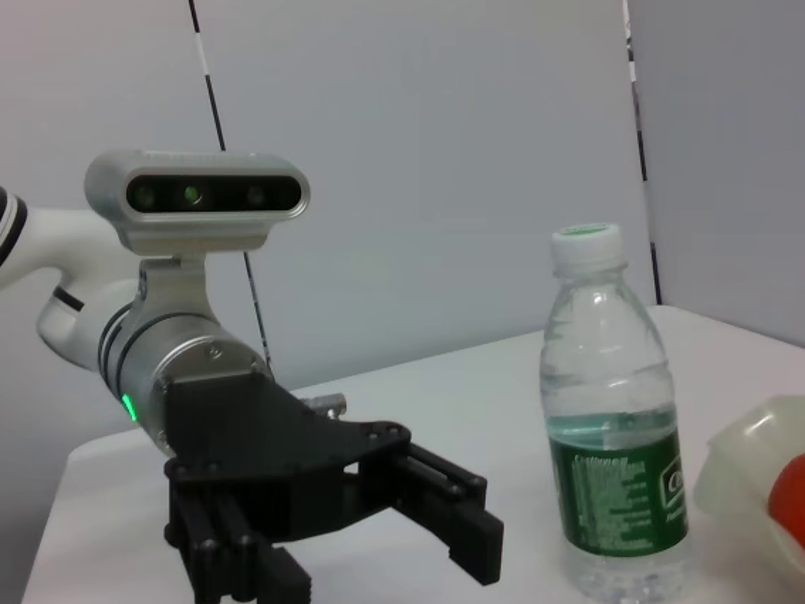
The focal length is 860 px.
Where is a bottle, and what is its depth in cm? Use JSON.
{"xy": [611, 437], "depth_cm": 38.6}
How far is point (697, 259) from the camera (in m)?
0.80
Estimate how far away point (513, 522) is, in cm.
50.8
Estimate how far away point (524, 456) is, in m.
0.59
